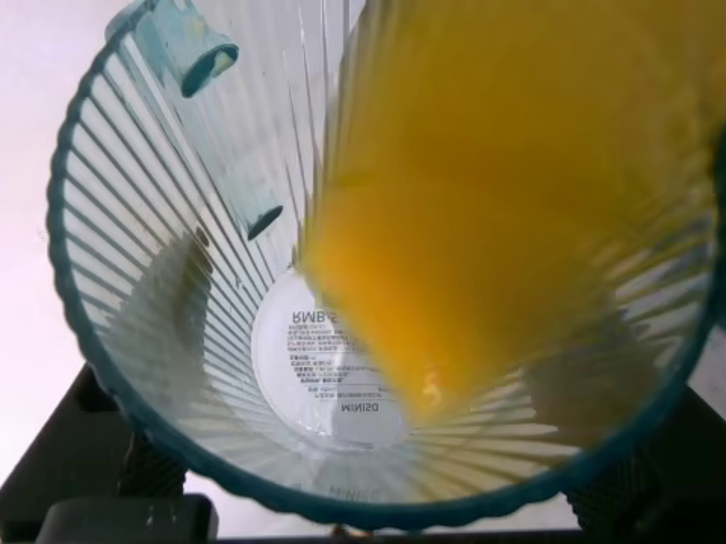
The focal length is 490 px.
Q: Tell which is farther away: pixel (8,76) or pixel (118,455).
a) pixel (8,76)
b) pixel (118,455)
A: a) pixel (8,76)
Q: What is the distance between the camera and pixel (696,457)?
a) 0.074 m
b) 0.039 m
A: a) 0.074 m
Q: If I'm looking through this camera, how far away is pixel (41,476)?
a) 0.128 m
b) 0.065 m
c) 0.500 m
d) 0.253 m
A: b) 0.065 m
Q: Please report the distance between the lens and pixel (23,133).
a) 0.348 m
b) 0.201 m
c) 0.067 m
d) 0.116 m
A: b) 0.201 m
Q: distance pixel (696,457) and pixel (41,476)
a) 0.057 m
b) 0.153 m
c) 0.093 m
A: c) 0.093 m
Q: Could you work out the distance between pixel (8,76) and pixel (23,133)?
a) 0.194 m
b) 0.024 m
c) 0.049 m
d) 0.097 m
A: b) 0.024 m
